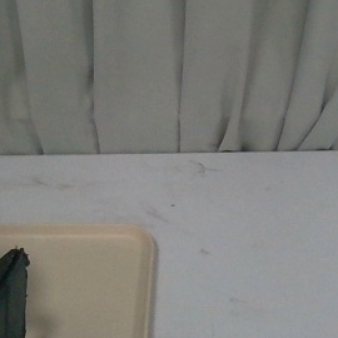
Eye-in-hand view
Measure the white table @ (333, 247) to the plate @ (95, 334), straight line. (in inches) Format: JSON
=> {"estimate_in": 9.6}
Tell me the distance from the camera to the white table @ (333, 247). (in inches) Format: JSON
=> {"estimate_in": 19.4}
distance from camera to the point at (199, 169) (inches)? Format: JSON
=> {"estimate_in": 24.0}
